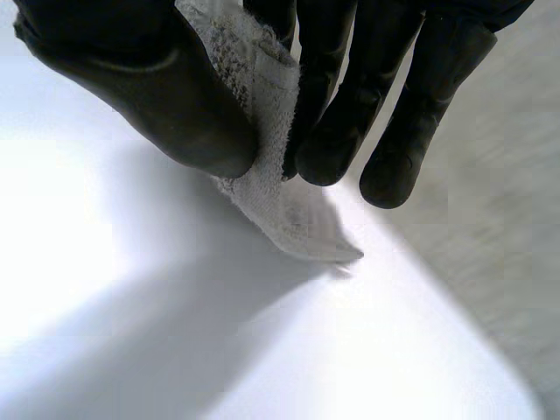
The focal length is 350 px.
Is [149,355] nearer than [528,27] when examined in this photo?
Yes

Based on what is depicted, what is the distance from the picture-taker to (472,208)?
0.511m

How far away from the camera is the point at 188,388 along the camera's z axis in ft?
0.864

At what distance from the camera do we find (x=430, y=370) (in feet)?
1.419

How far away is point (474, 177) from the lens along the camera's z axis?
0.502 m

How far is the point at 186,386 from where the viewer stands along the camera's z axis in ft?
0.865

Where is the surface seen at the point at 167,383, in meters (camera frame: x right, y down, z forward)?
(-0.082, 0.133, 0.258)

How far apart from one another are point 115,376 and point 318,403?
0.179m

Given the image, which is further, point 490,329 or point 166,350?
point 490,329

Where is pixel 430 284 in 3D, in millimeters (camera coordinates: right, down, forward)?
(251, 127, 562)

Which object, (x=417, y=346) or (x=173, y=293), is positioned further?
(x=417, y=346)

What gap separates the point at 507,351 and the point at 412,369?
0.702 ft

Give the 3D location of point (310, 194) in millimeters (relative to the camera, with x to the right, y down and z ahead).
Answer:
(51, -19, 527)

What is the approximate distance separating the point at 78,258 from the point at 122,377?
10.0cm

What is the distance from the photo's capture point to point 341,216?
1.784 ft

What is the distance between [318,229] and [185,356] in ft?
0.859

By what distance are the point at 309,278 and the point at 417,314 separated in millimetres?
200

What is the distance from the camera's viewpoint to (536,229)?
47.3 cm

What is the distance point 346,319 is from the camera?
0.406m

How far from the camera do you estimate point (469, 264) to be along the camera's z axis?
0.526 meters

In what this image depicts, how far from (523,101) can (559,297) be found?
10.78 inches
